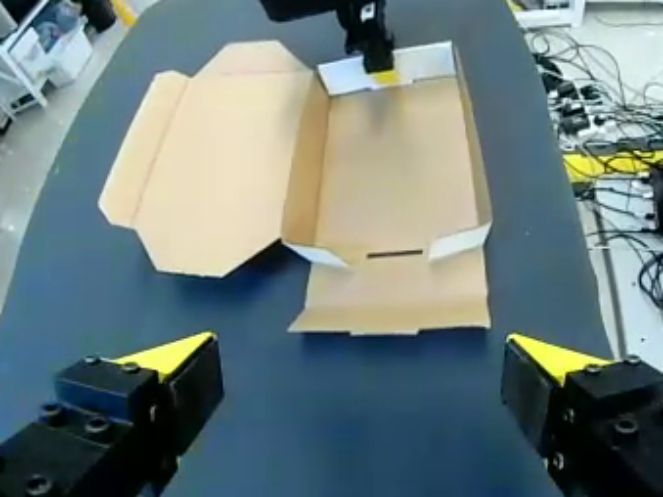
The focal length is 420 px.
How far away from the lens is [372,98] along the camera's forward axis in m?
0.394

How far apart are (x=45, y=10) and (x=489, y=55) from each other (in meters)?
3.499

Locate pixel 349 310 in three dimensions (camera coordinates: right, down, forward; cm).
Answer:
(1.3, 4.6, 30.6)

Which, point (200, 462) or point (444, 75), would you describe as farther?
point (444, 75)

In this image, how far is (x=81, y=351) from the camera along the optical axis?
369mm

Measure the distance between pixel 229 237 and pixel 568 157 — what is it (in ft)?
3.685

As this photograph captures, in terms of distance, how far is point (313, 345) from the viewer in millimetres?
307

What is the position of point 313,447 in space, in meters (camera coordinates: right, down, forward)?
(-0.015, 0.144, 0.273)

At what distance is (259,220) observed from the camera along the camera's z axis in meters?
0.306

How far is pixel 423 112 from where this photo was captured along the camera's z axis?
1.206 feet

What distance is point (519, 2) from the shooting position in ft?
4.700

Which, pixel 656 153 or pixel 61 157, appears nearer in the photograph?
pixel 61 157

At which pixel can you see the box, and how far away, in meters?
[392,173], 0.349 meters

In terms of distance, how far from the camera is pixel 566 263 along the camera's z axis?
10.76 inches

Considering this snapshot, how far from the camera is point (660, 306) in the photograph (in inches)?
29.84

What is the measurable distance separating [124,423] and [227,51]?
406 millimetres

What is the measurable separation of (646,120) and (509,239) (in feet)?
4.101

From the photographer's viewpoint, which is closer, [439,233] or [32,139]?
[439,233]
